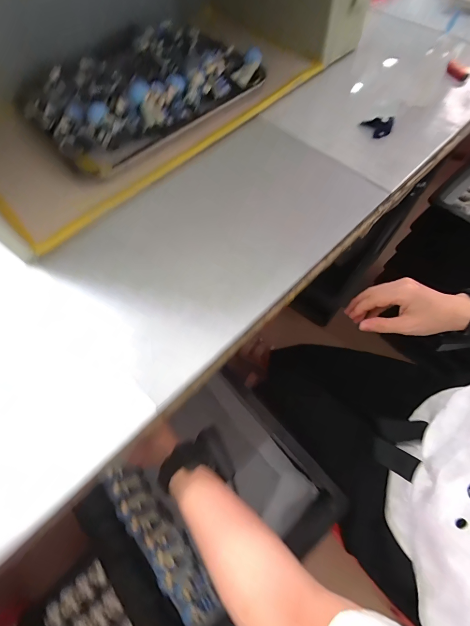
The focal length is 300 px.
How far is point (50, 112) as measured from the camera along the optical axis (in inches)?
16.30

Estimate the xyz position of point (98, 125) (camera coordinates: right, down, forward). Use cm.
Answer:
(-18.9, -25.9, 41.6)

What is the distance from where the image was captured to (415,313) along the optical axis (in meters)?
0.362

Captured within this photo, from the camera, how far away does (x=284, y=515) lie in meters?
0.456

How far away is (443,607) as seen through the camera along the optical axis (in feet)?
0.663

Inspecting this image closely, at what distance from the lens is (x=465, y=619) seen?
0.582ft

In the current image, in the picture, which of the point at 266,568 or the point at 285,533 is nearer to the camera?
the point at 266,568

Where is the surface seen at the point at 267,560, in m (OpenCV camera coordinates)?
(0.030, 0.229, 0.279)

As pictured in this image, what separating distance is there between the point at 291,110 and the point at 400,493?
1.871 ft

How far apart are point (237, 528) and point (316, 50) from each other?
31.89 inches

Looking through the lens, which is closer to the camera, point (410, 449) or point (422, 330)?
point (422, 330)

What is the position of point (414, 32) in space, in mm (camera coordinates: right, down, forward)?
(352, -551, 589)

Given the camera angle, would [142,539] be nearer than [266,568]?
No

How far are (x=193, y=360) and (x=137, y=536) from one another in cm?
35.4

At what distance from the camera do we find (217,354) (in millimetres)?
327

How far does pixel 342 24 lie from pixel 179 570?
91.1 centimetres

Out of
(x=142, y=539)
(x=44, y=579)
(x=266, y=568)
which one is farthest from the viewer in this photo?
(x=44, y=579)

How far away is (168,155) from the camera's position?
0.459 meters

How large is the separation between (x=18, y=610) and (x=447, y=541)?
2.992 ft

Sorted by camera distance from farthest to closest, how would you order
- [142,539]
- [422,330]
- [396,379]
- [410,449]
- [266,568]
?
[396,379] → [142,539] → [410,449] → [422,330] → [266,568]

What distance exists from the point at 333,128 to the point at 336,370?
48.2 centimetres

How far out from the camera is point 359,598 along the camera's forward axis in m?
0.430

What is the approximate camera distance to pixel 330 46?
56.1cm
